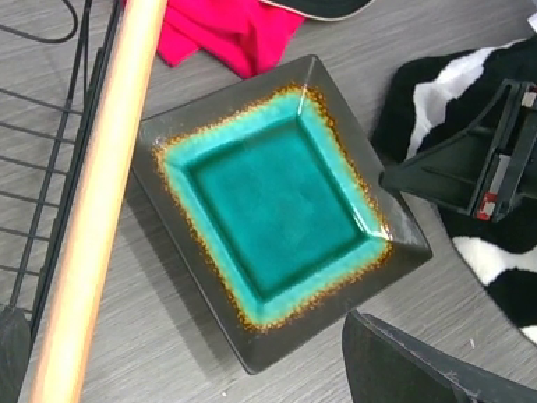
What lateral offset separates the teal square plate located at (258, 173) from the gripper's fingertips?
A. 56 mm to the right B. 56 mm to the left
Answer: A.
How far ahead of the fingertips is the teal square plate located at (258, 173), measured along the gripper's pointing direction?
A. 37 mm B. 256 mm C. 71 mm D. 134 mm
Answer: B.
